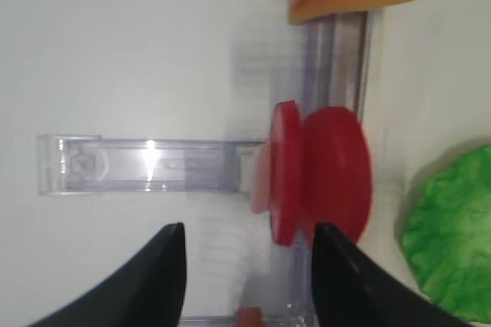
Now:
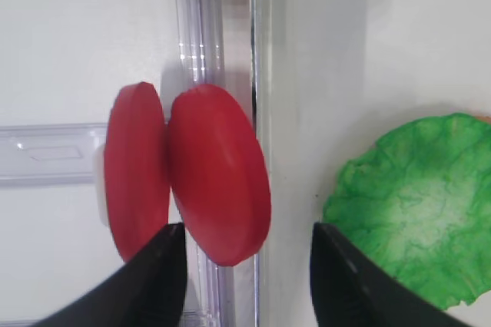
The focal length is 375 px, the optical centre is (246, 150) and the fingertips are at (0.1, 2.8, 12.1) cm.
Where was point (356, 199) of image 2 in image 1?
[433, 209]
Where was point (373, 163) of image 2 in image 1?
[449, 179]
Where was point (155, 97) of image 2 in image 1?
[298, 113]
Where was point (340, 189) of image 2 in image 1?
[421, 200]
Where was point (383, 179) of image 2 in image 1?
[457, 193]
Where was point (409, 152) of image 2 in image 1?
[477, 171]
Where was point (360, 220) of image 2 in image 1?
[436, 229]
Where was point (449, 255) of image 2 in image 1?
out of view
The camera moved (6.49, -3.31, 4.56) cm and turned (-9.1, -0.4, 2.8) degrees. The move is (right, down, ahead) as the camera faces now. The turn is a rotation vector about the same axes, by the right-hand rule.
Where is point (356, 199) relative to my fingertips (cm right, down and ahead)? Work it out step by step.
In image 1: (433, 209)
Lens distortion: small
With the camera's turn undone = (433, 209) rotated by (9.1, 0.4, -2.8) degrees = (436, 140)
Shift in x = 436 - 356 = 80 px
Pixels from centre = 436 - 246 = 190 px
Depth = (focal length · move right - pixels from centre · move ahead) / shift = (375 · 6.49 - 190 · 4.56) / 80 = (2433.75 - 866.4) / 80 = 1567.35 / 80 = 19.6 cm
Right of the camera = (x - centre x) · depth / focal length = (356 - 246) · 19.6 / 375 = 5.7 cm
Down from the camera = (y - centre y) · depth / focal length = (199 - 150) · 19.6 / 375 = 2.6 cm
From the fingertips = (right, down, depth) - fingertips = (5.7, 2.6, 19.6) - (0.1, 2.8, 12.1) = (5.6, -0.2, 7.5) cm
Is that point where the fingertips would close? no
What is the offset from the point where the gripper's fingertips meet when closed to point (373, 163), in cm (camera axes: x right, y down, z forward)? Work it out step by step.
In image 1: (449, 179)
Lens distortion: small
With the camera's turn undone = (449, 179) rotated by (9.1, 0.4, -2.8) degrees = (453, 109)
Shift in x = 453 - 373 = 80 px
Pixels from centre = 453 - 246 = 207 px
Depth = (focal length · move right - pixels from centre · move ahead) / shift = (375 · 6.49 - 207 · 4.56) / 80 = (2433.75 - 943.92) / 80 = 1489.83 / 80 = 18.6 cm
Right of the camera = (x - centre x) · depth / focal length = (373 - 246) · 18.6 / 375 = 6.3 cm
Down from the camera = (y - centre y) · depth / focal length = (163 - 150) · 18.6 / 375 = 0.6 cm
From the fingertips = (right, down, depth) - fingertips = (6.3, 0.6, 18.6) - (0.1, 2.8, 12.1) = (6.2, -2.2, 6.5) cm
Is that point where the fingertips would close? no
